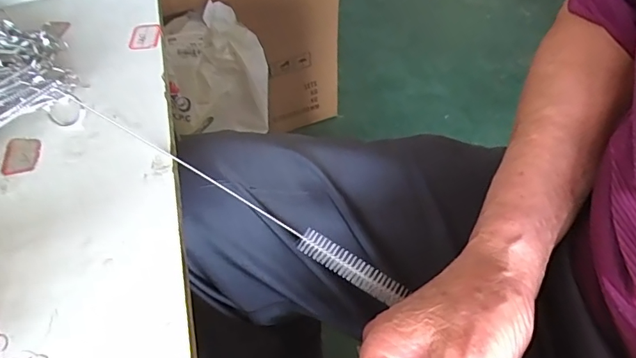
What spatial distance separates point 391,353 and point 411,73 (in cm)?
125.4

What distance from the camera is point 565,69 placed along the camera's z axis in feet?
1.013

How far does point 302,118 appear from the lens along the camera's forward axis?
4.147ft

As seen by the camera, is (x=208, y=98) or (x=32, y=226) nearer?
(x=32, y=226)

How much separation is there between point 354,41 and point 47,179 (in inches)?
51.10

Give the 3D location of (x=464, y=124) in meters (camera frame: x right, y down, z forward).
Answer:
(0.398, -0.147, 1.252)

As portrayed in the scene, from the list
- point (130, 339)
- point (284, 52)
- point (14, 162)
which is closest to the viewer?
point (130, 339)

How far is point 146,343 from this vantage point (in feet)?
0.758

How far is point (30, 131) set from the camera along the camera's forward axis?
33.4 cm

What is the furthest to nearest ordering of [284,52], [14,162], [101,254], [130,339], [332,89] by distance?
[332,89] > [284,52] > [14,162] > [101,254] > [130,339]

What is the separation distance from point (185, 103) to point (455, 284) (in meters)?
0.729

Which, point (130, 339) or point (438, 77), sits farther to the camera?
point (438, 77)

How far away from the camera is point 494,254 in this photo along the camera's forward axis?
249 mm

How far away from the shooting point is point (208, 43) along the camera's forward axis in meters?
0.869

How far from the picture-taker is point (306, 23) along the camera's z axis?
104.4 centimetres

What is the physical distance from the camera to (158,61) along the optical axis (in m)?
0.385

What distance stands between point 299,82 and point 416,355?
3.309 ft

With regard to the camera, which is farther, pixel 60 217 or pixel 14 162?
pixel 14 162

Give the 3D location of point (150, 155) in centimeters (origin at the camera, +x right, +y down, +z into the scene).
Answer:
(-11.3, -1.6, 31.0)

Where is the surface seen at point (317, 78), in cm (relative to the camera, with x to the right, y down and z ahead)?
(-0.1, -25.9, 119.0)

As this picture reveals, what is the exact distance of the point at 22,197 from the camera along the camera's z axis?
0.957 ft

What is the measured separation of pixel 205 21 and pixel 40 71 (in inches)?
21.97

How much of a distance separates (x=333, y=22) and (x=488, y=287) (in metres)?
0.943
